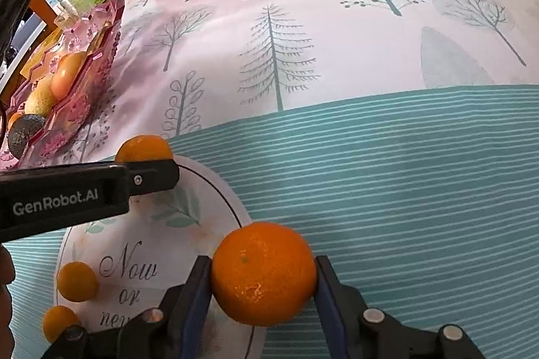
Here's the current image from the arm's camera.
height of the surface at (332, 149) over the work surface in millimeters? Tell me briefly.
The surface at (332, 149) is 0 mm above the work surface.
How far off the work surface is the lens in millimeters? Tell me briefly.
The camera is 140 mm above the work surface.
